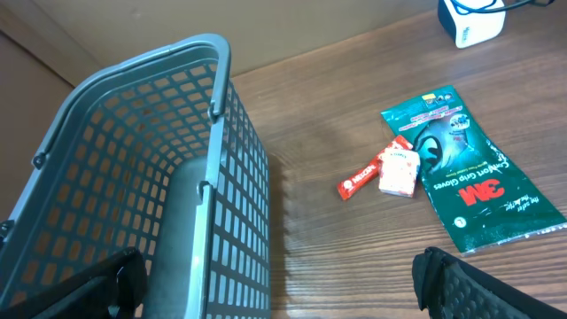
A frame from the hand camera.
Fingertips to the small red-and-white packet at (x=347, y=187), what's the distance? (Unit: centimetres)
I estimate 44cm.
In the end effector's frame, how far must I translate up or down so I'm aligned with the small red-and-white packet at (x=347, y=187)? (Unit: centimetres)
Move 20cm down.
